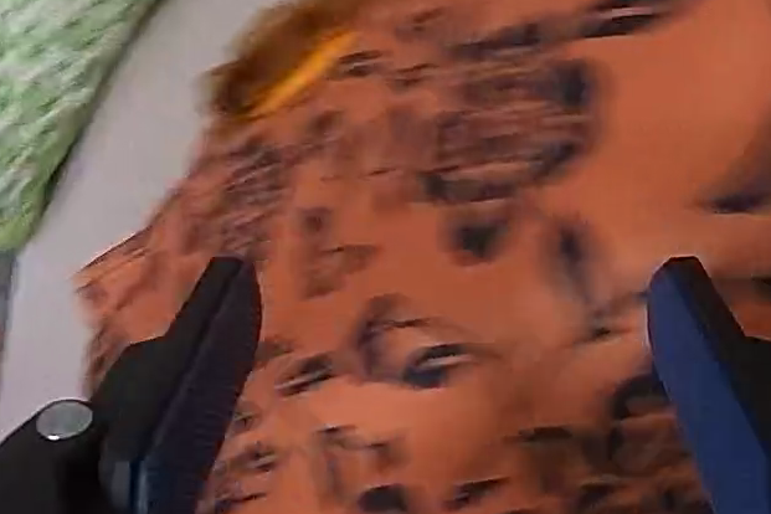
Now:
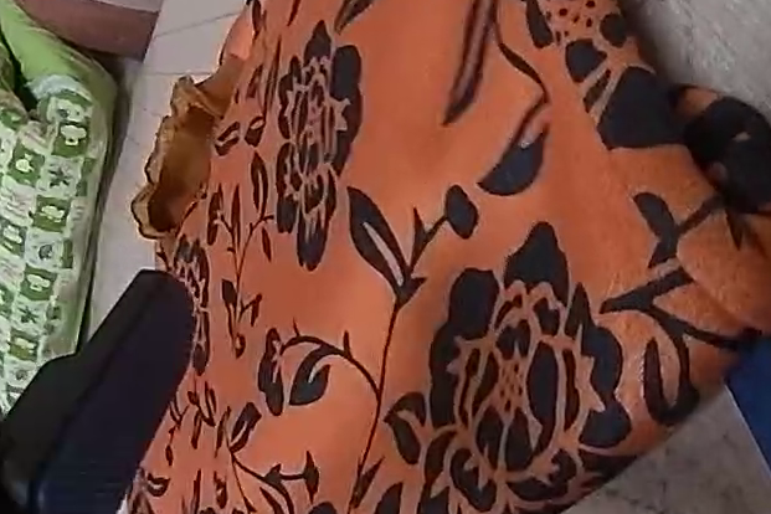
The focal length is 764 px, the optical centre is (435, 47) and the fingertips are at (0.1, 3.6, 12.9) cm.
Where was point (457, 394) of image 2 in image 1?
[622, 450]
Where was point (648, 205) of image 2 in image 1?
out of view
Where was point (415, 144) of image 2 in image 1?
[662, 206]
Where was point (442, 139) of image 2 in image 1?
[702, 218]
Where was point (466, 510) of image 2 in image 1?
out of view
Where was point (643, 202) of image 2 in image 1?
out of view
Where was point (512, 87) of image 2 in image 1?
out of view
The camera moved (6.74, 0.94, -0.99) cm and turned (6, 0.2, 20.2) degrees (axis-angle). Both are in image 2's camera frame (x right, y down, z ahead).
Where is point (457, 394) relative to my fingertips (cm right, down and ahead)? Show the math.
Same point in image 1: (622, 450)
Lens distortion: too large to triangulate
Depth by eye: about 15.5 cm
Right of the camera: about 0.5 cm
Down from the camera: about 7.6 cm
Offset = (right, down, depth) - fingertips = (0.5, 7.6, 15.5) - (0.1, 3.6, 12.9) = (0.4, 4.0, 2.6) cm
Would closing now pinch that exact spot? no
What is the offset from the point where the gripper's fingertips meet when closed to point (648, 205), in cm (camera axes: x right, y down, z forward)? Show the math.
Same point in image 1: out of view, so can't triangulate
Depth by eye: about 11.9 cm
Right of the camera: about 3.5 cm
Down from the camera: about 2.6 cm
Offset = (right, down, depth) - fingertips = (3.5, 2.6, 11.9) - (0.1, 3.6, 12.9) = (3.4, -1.0, -1.0) cm
Would closing now pinch that exact spot? maybe
